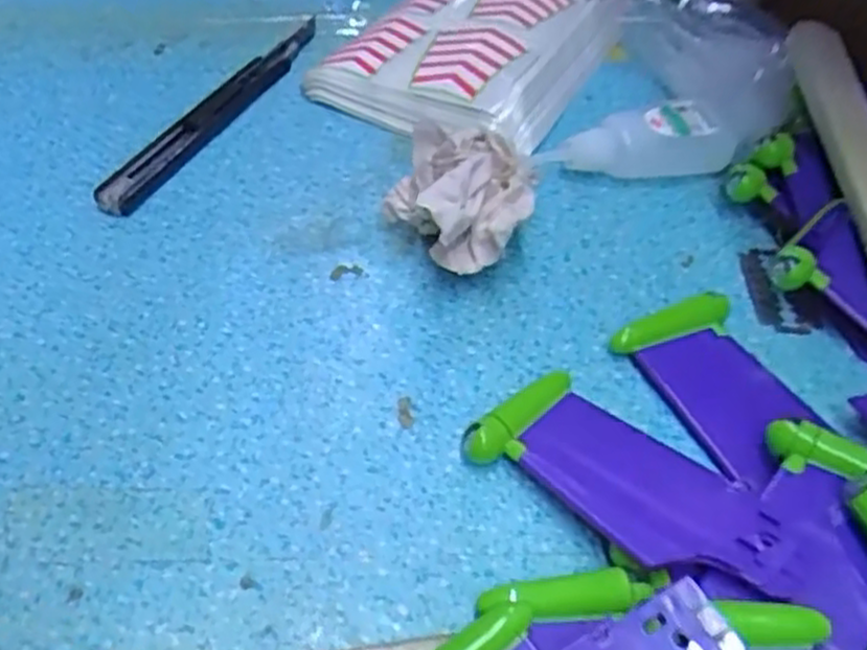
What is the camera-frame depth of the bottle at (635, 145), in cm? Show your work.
Edge pixels: (532, 157), (738, 143)
Actual size across the line of sight: about 8.3 cm
Size in the image = sqrt((738 - 532)^2 + (157 - 143)^2) = 206 px
Focal length: about 840 px
Depth = focal length * actual size / size in the image = 840 * 8.3 / 206 = 33.8 cm
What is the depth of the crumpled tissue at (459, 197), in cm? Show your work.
Edge pixels: (499, 135), (440, 267)
Actual size across the line of sight: about 5.1 cm
Size in the image = sqrt((499 - 440)^2 + (267 - 135)^2) = 145 px
Depth = focal length * actual size / size in the image = 840 * 5.1 / 145 = 29.5 cm
